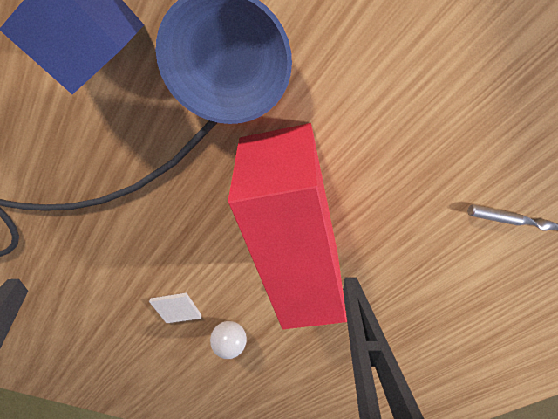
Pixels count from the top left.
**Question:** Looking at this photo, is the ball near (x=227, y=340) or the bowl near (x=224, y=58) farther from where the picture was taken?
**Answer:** The ball

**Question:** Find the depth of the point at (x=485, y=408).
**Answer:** 629 millimetres

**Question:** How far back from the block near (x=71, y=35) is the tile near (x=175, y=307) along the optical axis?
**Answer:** 238 millimetres

